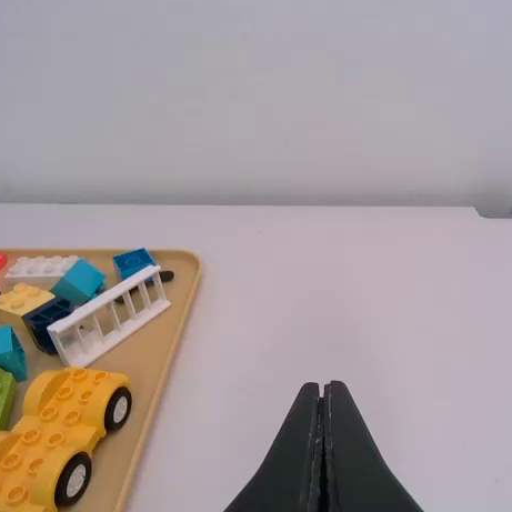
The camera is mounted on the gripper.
Question: You're trying to reach the pale yellow brick @ (22, 302). Move left or right?
Answer: Left

Question: Along the approach direction, how far is the wooden tray @ (166, 363) past the fingertips?
Answer: 18.7 centimeters

Question: The wooden tray @ (166, 363) is on the left or the right of the end effector?
Answer: Left

Question: How much more forward travel do the fingers need to be level with the pale yellow brick @ (22, 302)?
Answer: 23.5 centimeters

